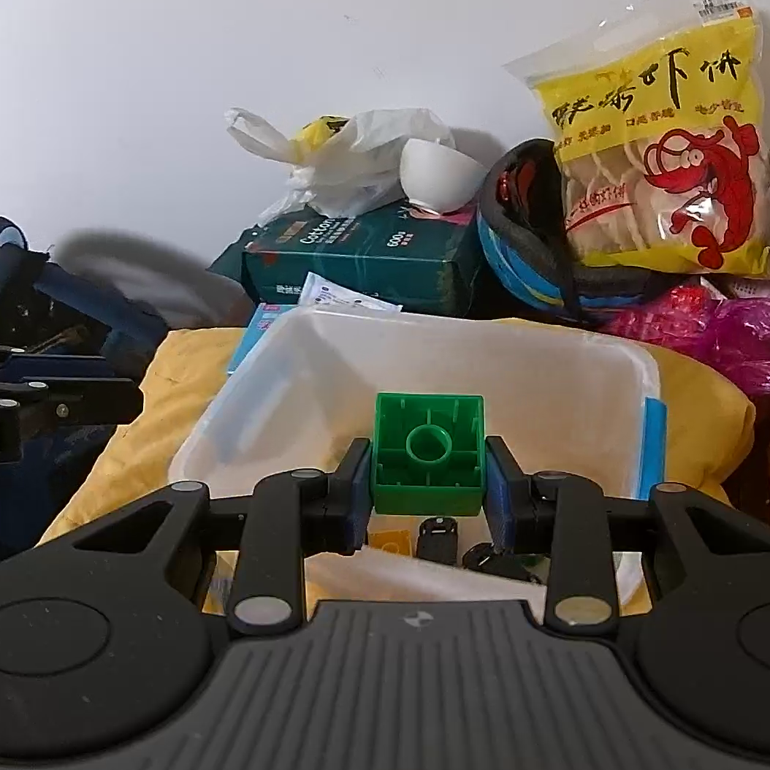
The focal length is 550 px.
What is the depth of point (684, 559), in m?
0.064
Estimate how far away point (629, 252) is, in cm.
47.5
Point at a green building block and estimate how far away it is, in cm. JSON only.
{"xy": [428, 455], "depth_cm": 13.1}
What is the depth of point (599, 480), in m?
0.392
